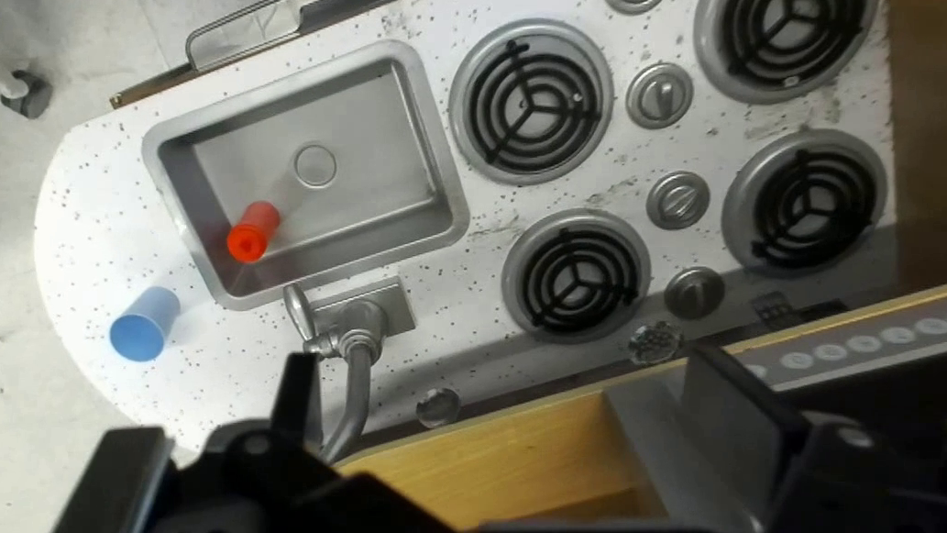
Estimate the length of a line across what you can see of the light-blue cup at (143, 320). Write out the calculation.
Actual span: about 4.2 cm
Endpoints: (129, 306), (164, 342)
Span in the image = sqrt((164 - 129)^2 + (342 - 306)^2) = 50 px
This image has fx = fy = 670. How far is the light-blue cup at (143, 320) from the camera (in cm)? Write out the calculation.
Depth = focal length * actual span / span in the image = 670 * 4.2 / 50 = 56.3 cm
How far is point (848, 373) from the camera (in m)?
0.33
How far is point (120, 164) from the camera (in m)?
0.58
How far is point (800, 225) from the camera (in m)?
0.57
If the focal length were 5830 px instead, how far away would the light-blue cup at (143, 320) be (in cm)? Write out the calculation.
Depth = focal length * actual span / span in the image = 5830 * 4.2 / 50 = 489.7 cm
